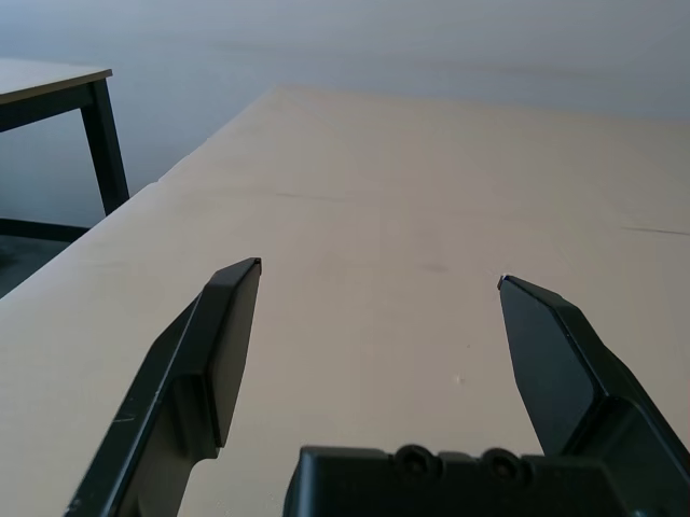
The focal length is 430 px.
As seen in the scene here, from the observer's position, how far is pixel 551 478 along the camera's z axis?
0.193 ft

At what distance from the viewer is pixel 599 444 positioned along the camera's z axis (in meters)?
0.083

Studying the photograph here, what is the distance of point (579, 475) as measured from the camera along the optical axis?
5.9 centimetres
